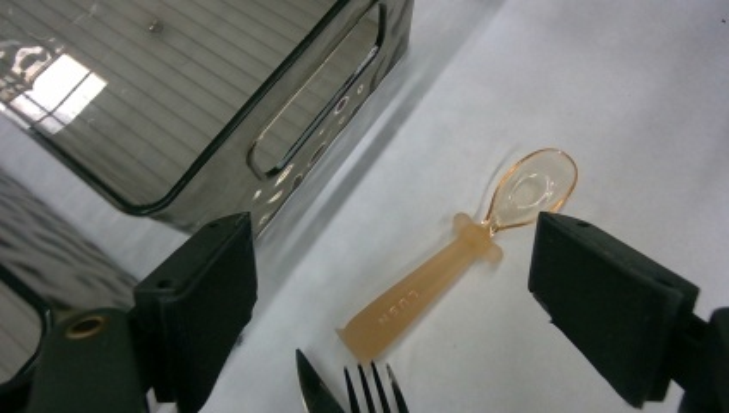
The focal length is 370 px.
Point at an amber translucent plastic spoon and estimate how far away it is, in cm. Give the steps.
Location: (535, 186)
Opposite edges: (349, 346), (570, 157)
Size in pixels = sqrt((570 - 349)^2 + (346 - 157)^2) = 291 px
Physical size ≈ 14.0 cm
Depth = focal length * physical size / size in pixels = 370 * 14.0 / 291 = 17.8 cm
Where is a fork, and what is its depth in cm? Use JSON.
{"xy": [380, 389], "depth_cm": 15.8}
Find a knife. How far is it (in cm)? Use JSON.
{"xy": [312, 391], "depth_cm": 15.1}
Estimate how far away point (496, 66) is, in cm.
20.3
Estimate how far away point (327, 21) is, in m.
0.121
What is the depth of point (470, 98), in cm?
19.7
